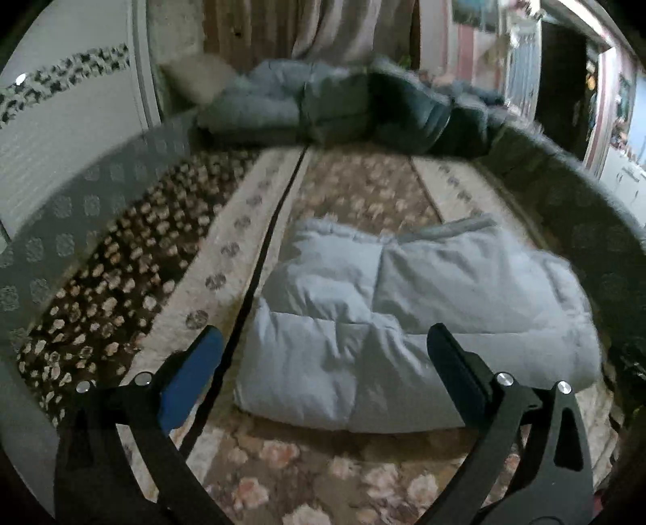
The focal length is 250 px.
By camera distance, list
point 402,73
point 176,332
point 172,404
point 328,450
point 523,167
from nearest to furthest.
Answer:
point 172,404 → point 328,450 → point 176,332 → point 523,167 → point 402,73

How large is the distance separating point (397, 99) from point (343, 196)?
49.8 centimetres

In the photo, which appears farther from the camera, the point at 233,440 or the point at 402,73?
the point at 402,73

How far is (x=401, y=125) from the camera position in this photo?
0.850m

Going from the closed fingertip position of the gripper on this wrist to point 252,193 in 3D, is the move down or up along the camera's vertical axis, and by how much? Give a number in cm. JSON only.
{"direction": "up", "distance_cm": 24.0}

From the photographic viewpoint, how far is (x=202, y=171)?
93.9cm

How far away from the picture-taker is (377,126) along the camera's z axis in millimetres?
922

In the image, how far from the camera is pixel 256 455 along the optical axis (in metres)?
0.214

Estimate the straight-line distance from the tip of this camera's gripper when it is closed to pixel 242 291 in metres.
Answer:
0.376

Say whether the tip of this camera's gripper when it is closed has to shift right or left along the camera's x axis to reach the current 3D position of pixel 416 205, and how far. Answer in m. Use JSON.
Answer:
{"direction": "right", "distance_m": 0.268}

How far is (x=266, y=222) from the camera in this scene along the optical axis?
64.0 centimetres

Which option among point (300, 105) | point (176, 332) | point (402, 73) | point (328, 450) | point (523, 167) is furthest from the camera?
point (300, 105)

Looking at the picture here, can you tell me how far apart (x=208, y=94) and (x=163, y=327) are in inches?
63.22

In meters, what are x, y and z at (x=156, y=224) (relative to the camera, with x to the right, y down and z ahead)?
(-0.530, -0.106, 0.660)

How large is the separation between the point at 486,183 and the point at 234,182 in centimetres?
95.0

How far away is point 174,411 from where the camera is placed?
6.1 cm

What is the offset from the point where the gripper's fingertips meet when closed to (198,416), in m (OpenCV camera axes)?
(-0.164, 0.173, 0.117)

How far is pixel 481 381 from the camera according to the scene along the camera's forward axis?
0.064 m

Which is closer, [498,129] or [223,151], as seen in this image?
[498,129]

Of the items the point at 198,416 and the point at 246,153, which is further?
the point at 246,153

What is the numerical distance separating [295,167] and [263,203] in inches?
10.51

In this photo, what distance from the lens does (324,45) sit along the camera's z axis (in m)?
1.350

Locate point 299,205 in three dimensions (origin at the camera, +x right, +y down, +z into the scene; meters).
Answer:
(-0.067, -0.144, 0.684)

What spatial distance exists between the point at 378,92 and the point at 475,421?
1.067m

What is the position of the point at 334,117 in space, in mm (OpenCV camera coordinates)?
(50, -604, 956)

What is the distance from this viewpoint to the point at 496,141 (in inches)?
30.31

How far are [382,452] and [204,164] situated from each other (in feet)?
3.887
